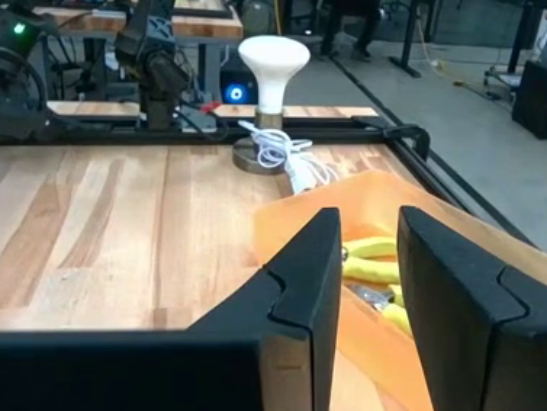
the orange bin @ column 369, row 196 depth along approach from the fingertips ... 39.8 cm
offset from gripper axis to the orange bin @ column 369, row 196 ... 3.1 cm right, 18.8 cm down
